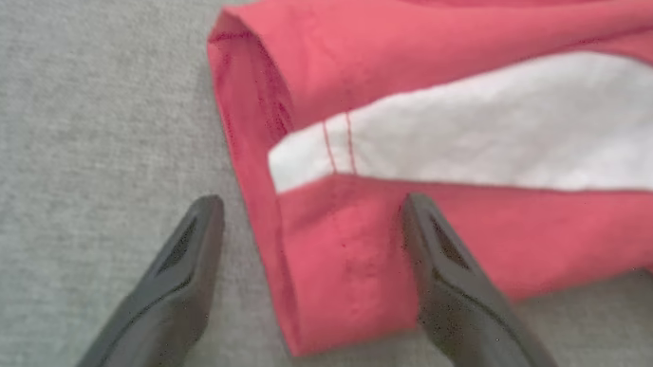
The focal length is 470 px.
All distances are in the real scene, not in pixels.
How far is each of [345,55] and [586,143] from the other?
6.8 cm

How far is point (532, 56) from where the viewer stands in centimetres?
12.1

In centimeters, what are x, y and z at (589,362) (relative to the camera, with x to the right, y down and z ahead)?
(6.5, 4.5, 11.7)

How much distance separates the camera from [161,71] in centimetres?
12.8

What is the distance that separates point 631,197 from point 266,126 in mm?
96

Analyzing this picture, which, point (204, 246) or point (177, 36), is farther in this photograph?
point (177, 36)

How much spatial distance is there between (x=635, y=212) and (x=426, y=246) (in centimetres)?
6.5

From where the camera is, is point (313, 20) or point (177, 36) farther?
point (177, 36)

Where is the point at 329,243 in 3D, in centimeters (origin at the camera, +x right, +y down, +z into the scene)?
(0.1, 1.3, 10.0)

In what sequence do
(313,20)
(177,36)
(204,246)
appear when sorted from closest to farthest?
(204,246) → (313,20) → (177,36)

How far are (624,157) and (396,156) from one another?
0.213 ft

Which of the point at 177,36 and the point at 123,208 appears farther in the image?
the point at 177,36

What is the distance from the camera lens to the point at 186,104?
123 millimetres

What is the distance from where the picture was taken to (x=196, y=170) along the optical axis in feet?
0.37

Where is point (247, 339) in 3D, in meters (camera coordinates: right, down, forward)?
(-0.016, 0.031, 0.093)

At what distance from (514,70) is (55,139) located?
4.42 inches

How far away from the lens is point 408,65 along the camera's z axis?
110 millimetres

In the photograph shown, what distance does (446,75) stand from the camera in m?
0.11

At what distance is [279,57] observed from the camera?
104mm

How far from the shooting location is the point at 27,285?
3.34 inches

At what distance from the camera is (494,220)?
114 millimetres

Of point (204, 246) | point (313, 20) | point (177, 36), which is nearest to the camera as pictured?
point (204, 246)
